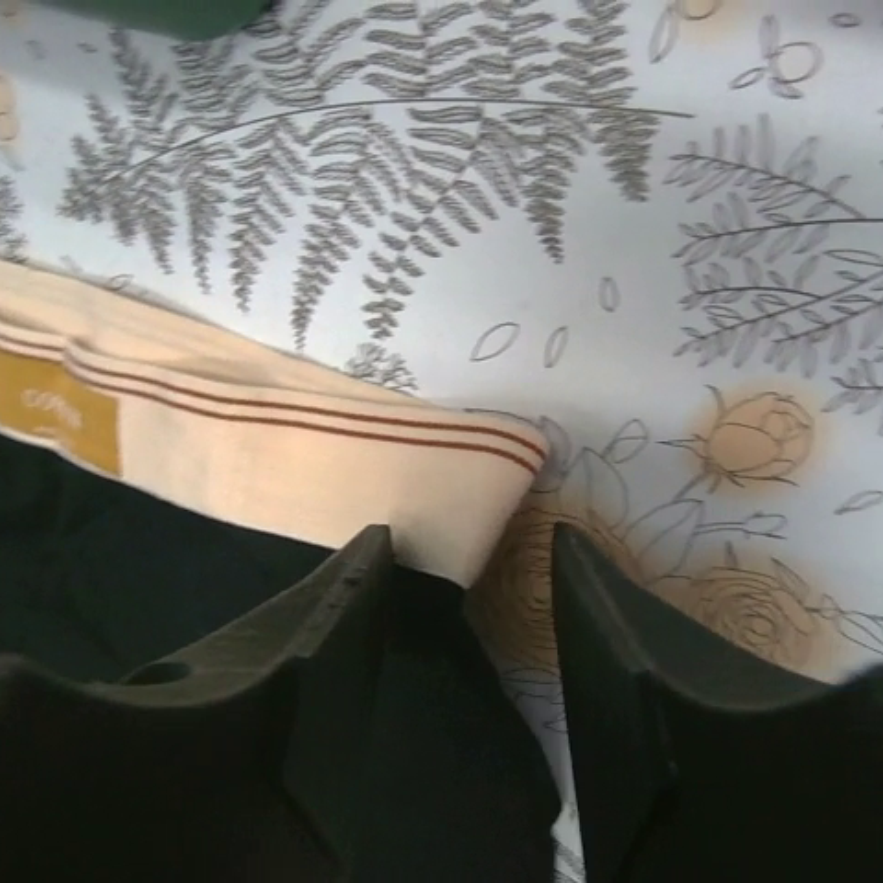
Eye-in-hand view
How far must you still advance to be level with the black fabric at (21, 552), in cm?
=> about 3.9 cm
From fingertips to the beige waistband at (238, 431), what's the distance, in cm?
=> about 6.7 cm
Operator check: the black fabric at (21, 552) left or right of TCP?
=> left
